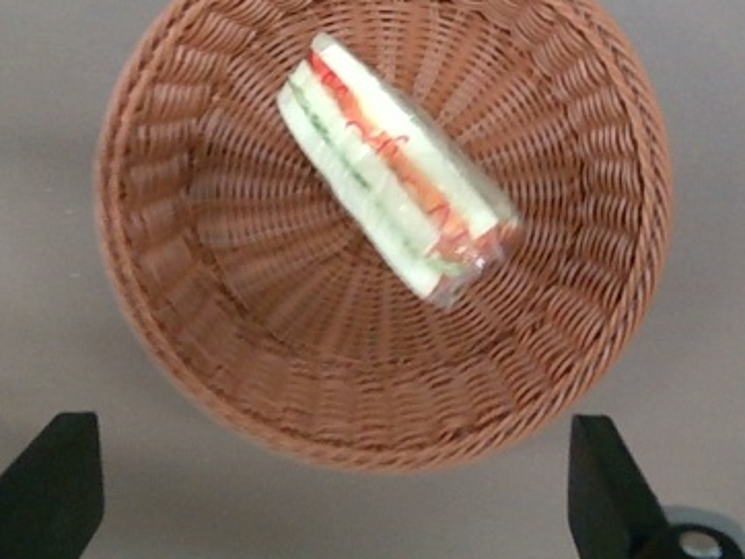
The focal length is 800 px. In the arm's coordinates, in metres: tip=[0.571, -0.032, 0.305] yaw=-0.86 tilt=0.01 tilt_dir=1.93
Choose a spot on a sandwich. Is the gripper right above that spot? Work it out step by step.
Sandwich: at (392, 183)
Where the gripper would land: (375, 221)
Gap right in the picture ~ 0.007 m
Gap up in the picture ~ 0.016 m
Picture right, in the arm's axes = (cos(yaw), sin(yaw)) = (cos(-0.86), sin(-0.86)) = (0.652, -0.758)
Picture up, in the arm's axes = (-sin(yaw), cos(yaw)) = (0.758, 0.652)
Move = gap right * picture right + gap up * picture up = 0.007 * (0.652, -0.758) + 0.016 * (0.758, 0.652) = (0.017, 0.005) m
Goal = tip + move = (0.571, -0.032) + (0.017, 0.005) = (0.588, -0.027) m
Length of the move = sqrt(0.017**2 + 0.005**2) = 0.018 m
Lined up (within 0.02 m)? 0.018 < 0.02, so yes
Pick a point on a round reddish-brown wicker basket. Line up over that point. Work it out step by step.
Round reddish-brown wicker basket: at (210, 346)
Where the gripper would land: (375, 221)
Gap right in the picture ~ -0.095 m
Gap up in the picture ~ -0.089 m
Picture right, in the arm's axes = (cos(yaw), sin(yaw)) = (cos(-0.86), sin(-0.86)) = (0.652, -0.758)
Picture up, in the arm's axes = (-sin(yaw), cos(yaw)) = (0.758, 0.652)
Move = gap right * picture right + gap up * picture up = -0.095 * (0.652, -0.758) + (-0.089) * (0.758, 0.652) = (-0.129, 0.014) m
Goal = tip + move = (0.571, -0.032) + (-0.129, 0.014) = (0.442, -0.018) m
Length of the move = sqrt((-0.129)**2 + 0.014**2) = 0.130 m
Lined up to begin with (within 0.02 m)? 0.130 >= 0.02, so no
